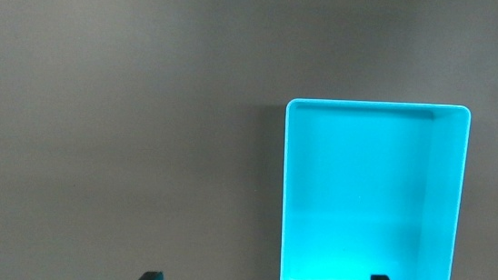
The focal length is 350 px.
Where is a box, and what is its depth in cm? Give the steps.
Location: (374, 170)
Edge pixels: (283, 209), (457, 216)
Size in the image = sqrt((457 - 283)^2 + (216 - 209)^2) = 174 px
Real size: about 26.3 cm
Depth = focal length * real size / size in the image = 350 * 26.3 / 174 = 52.9 cm
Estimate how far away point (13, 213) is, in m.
0.581
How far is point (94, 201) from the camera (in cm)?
57.8
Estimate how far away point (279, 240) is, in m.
0.584
